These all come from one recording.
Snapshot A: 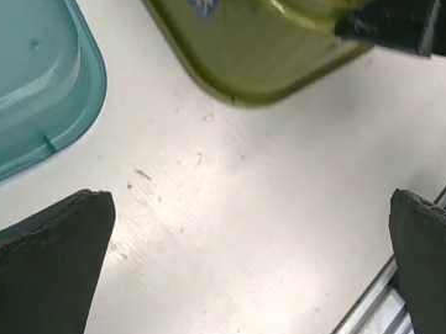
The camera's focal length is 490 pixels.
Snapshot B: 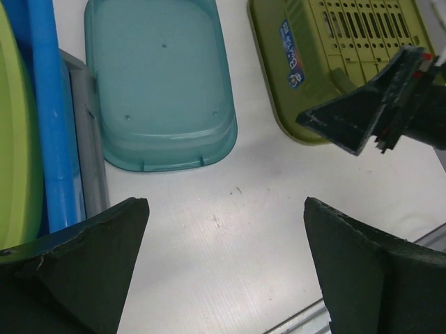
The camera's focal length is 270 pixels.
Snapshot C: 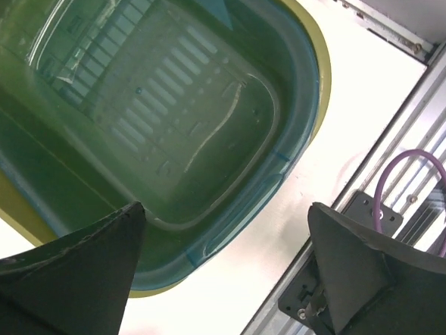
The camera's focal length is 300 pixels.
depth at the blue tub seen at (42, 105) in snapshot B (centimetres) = 21
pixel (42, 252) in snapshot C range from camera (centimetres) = 9
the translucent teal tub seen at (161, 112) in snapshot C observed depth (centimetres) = 37
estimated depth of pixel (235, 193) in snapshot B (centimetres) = 49
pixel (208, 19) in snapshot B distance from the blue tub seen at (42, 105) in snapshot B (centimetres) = 35
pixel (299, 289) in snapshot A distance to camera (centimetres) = 47
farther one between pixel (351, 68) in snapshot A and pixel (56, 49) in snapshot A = pixel (351, 68) in snapshot A
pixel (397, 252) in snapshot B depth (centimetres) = 7
